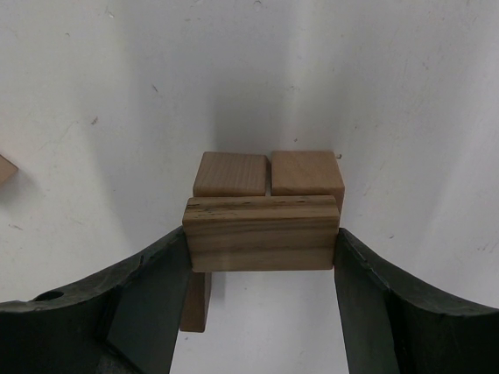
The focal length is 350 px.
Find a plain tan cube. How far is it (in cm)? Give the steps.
Position in the image: (309, 172)
Edges: (271, 180), (342, 180)
Apparent size = 342 - 271 = 71 px
Real size ≈ 3.0 cm
Distance from the camera = focal length · real size / apparent size = 350 · 3.0 / 71 = 14.8 cm
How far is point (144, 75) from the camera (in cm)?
14.0
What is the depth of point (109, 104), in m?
0.15
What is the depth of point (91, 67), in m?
0.14
